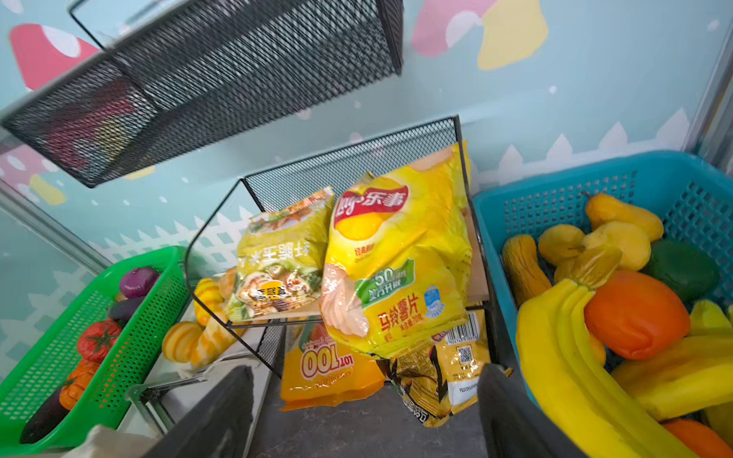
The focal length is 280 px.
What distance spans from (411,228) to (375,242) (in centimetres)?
3.1

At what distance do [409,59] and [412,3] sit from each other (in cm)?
5.2

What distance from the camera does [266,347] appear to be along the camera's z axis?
0.483 metres

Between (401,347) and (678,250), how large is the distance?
35.2cm

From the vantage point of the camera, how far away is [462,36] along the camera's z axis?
0.317m

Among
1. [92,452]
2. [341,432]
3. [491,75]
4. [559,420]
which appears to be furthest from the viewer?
[341,432]

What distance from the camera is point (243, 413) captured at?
3.52 inches

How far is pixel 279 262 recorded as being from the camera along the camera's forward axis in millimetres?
300

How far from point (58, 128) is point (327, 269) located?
31.0 cm

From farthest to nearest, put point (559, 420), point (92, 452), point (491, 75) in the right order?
point (491, 75) → point (559, 420) → point (92, 452)

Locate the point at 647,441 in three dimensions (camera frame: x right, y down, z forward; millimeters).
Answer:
(188, 133, 191)

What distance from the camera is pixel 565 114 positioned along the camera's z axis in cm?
35.2

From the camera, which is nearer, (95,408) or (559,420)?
(559,420)

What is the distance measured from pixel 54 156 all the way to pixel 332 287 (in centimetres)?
30.9

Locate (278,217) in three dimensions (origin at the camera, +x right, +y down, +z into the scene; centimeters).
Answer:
(-10.8, -1.4, 34.4)

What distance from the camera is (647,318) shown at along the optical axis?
0.246m

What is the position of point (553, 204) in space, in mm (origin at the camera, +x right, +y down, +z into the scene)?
(271, -33, 408)

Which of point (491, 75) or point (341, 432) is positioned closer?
point (491, 75)

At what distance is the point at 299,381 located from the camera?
344mm

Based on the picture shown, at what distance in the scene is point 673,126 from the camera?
0.341 meters

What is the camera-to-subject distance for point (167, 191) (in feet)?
1.813

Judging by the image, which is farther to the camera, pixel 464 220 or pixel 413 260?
pixel 464 220

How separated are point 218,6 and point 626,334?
50.3 centimetres
